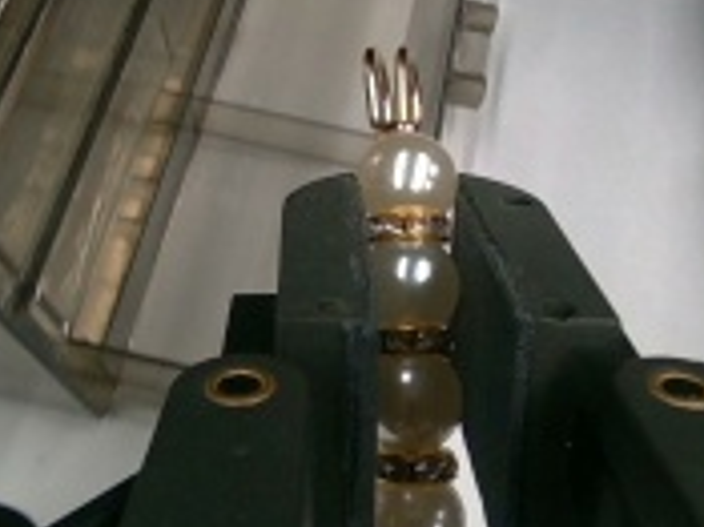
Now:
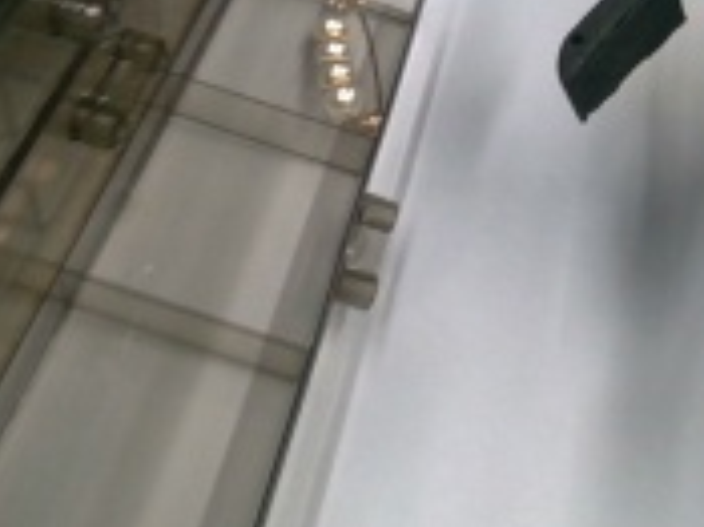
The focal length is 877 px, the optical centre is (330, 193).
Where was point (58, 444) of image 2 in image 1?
[209, 250]
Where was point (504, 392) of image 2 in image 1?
[607, 171]
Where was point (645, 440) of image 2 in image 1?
out of view
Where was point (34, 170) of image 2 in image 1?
[161, 2]
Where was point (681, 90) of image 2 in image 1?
out of view
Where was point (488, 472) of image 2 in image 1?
[597, 242]
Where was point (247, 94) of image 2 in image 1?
out of view
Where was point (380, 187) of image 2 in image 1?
out of view
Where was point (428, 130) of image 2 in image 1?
out of view
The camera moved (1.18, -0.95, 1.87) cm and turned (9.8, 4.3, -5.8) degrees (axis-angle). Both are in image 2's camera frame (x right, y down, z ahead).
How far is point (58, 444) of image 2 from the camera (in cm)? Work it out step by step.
In image 1: (209, 250)
Lens distortion: small
With the camera's turn undone = (209, 250) rotated by (-9.8, -4.3, 5.8) degrees = (124, 389)
Disparity in x = 124 - 58 = 66 px
Pixels from centre = 124 - 330 = -206 px
Depth = (focal length * move right - pixels from centre * move ahead) / disparity = (877 * 1.18 - (-206) * 1.87) / 66 = (1034.86 - (-385.22)) / 66 = 1420.08 / 66 = 21.5 cm
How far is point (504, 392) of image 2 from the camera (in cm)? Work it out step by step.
In image 1: (607, 171)
Lens distortion: small
With the camera's turn undone = (607, 171) rotated by (-9.8, -4.3, 5.8) degrees = (532, 345)
Disparity in y = 345 - 392 = -47 px
Pixels from centre = 345 - 193 = 152 px
Depth = (focal length * move down - pixels from centre * move ahead) / disparity = (877 * (-0.95) - 152 * 1.87) / (-47) = (-833.15 - 284.24) / (-47) = -1117.39 / (-47) = 23.8 cm
